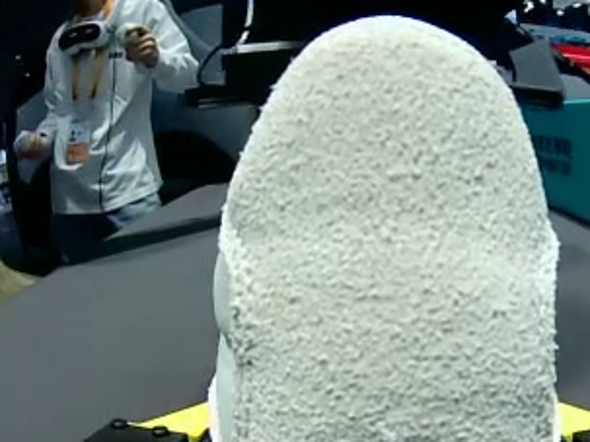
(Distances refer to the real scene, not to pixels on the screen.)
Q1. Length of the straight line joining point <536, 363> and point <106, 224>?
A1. Going straight from point <536, 363> to point <106, 224> covers 130.8 centimeters.

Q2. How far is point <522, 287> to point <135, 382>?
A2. The distance from point <522, 287> to point <135, 382> is 20.2 centimeters.

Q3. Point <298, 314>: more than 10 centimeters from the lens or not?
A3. no

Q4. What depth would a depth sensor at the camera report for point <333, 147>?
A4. The camera is separated from point <333, 147> by 6.3 centimeters.

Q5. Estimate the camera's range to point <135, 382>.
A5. Seen from the camera, point <135, 382> lies at a depth of 19.8 centimeters.

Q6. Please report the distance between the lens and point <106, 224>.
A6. Looking through the camera, point <106, 224> is about 119.9 centimeters away.

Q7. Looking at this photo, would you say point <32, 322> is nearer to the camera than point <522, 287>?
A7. no

